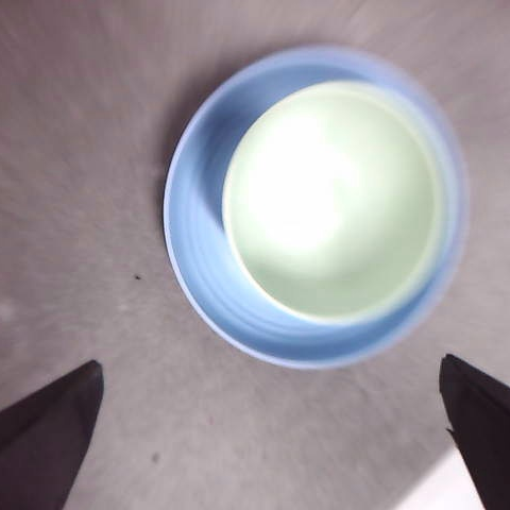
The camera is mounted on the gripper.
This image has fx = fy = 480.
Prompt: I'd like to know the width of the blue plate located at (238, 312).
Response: Roughly 22.2 centimeters

